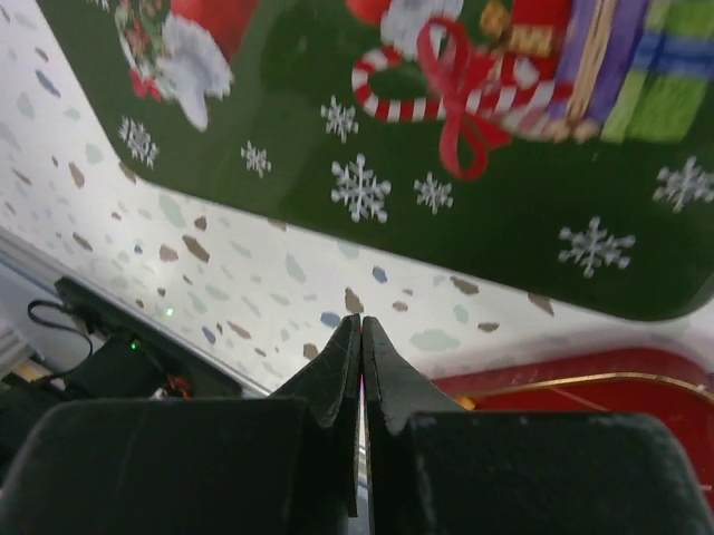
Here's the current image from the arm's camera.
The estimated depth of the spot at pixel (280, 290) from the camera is 26.0 centimeters.
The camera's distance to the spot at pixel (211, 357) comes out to 36.9 centimeters.
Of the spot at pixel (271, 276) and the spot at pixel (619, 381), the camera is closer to the spot at pixel (619, 381).
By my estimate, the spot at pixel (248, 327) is 30.7 centimeters from the camera.
